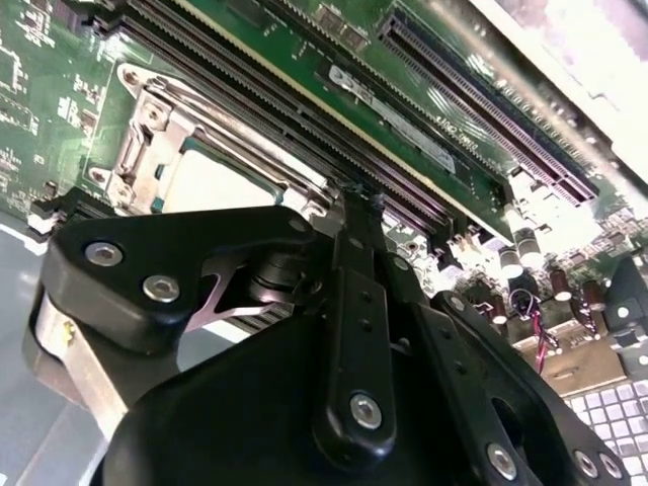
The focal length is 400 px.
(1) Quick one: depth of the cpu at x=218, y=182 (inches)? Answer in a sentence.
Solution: Relative to the camera, the cpu at x=218, y=182 sits at a depth of 6.1 inches.
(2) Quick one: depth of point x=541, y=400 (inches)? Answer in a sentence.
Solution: Relative to the camera, point x=541, y=400 sits at a depth of 3.5 inches.
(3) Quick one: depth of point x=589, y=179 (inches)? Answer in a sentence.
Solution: Relative to the camera, point x=589, y=179 sits at a depth of 5.1 inches.
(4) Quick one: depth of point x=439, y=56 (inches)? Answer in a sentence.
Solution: Relative to the camera, point x=439, y=56 sits at a depth of 4.3 inches.
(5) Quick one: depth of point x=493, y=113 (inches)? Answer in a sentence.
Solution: Relative to the camera, point x=493, y=113 sits at a depth of 4.6 inches.
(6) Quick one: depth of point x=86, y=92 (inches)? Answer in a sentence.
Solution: Relative to the camera, point x=86, y=92 sits at a depth of 5.8 inches.
